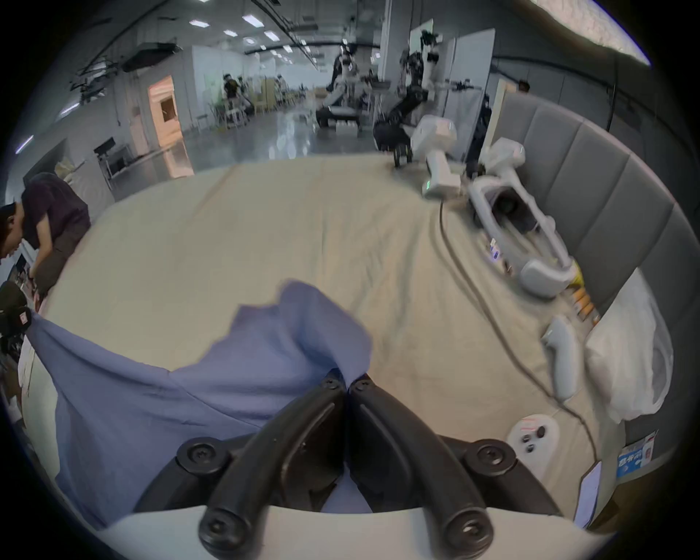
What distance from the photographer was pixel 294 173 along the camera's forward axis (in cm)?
47.7

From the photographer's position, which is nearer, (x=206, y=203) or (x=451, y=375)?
(x=451, y=375)

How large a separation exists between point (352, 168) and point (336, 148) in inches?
79.40

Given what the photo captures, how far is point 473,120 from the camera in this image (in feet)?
4.906

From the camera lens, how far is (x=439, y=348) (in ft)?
0.710

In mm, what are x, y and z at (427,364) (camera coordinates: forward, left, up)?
(205, -84, -92)

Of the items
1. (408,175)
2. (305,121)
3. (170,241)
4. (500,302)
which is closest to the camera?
(500,302)

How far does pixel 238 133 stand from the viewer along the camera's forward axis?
9.960ft

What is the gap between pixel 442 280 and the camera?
0.911 ft

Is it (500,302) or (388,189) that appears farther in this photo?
(388,189)

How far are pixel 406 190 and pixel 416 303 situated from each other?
0.308 metres

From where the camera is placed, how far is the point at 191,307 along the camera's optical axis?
227 millimetres

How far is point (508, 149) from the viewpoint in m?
0.365

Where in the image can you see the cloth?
(190, 385)

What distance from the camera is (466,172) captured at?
515 mm

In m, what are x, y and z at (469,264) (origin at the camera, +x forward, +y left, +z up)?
(0.301, -0.193, 0.025)

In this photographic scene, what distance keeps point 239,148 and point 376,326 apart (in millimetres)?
3283

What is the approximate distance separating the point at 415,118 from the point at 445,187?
3.582 meters
